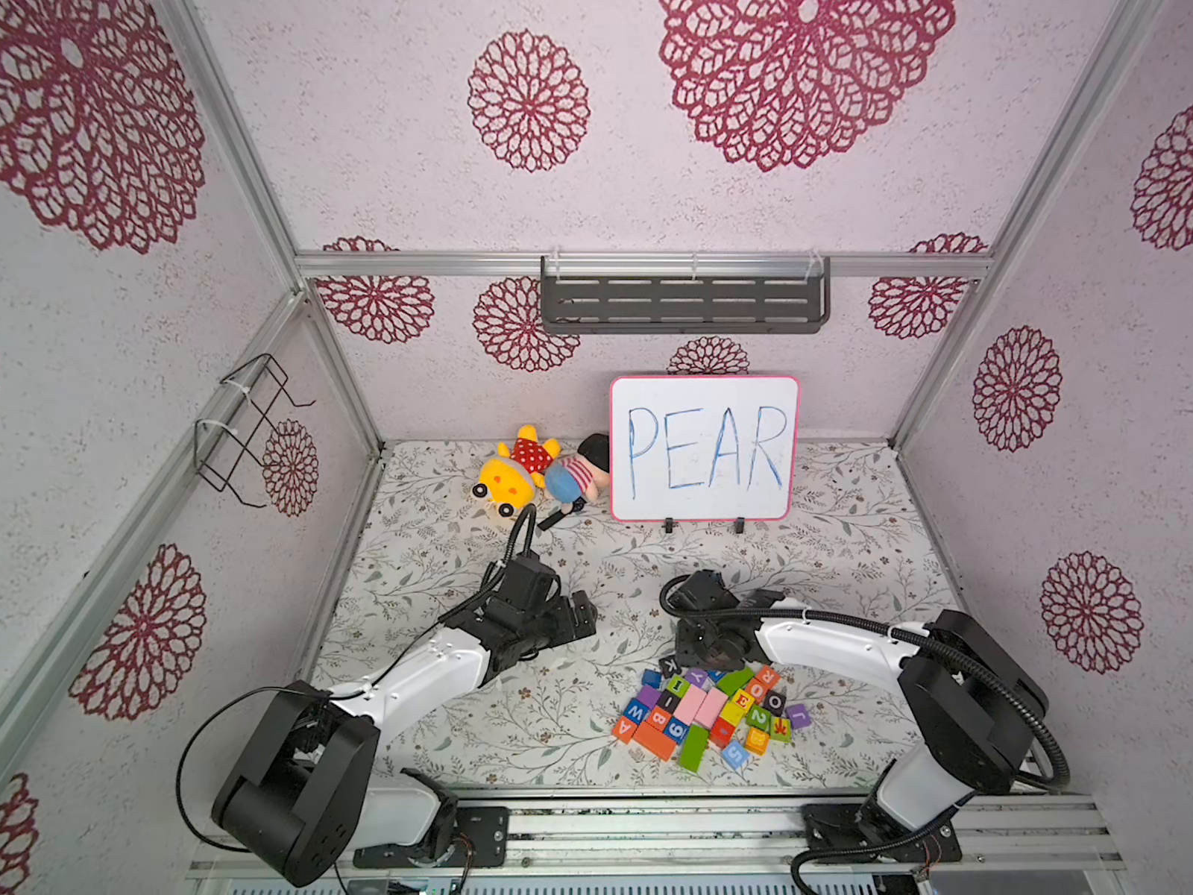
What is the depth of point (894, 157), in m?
0.841
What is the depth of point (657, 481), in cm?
104.9
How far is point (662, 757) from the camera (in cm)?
82.0
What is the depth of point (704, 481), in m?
1.056
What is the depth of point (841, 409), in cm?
123.2
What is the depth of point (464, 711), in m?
0.868
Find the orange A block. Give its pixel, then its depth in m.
(623, 729), 0.836 m
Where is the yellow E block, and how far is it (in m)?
(734, 711), 0.846 m
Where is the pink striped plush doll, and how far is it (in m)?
(584, 473), 1.088 m
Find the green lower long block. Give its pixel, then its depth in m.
(693, 747), 0.832 m
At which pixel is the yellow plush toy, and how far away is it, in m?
(508, 480), 1.076 m
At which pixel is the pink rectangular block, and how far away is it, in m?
(699, 706), 0.858 m
